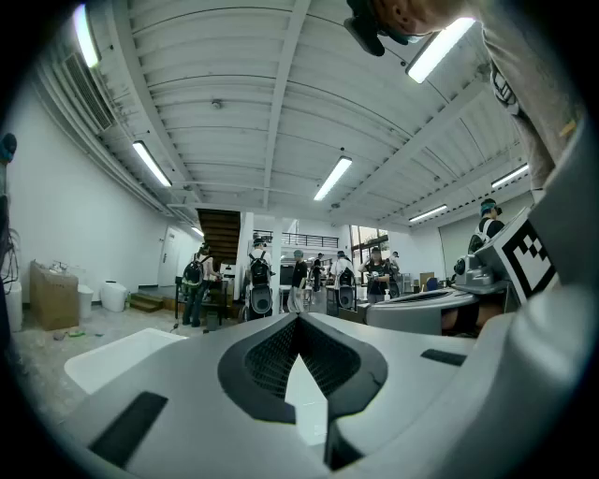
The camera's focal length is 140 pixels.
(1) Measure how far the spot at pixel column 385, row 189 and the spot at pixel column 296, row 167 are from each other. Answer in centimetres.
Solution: That's roughly 202cm.
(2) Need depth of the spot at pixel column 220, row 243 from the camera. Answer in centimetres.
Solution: Maybe 451cm.
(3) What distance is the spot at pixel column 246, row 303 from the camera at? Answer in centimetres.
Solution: Somewhere near 249cm.
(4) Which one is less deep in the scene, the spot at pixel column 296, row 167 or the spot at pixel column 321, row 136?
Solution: Should be the spot at pixel column 321, row 136.
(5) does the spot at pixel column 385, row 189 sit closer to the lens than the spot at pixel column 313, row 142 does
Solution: Nope.
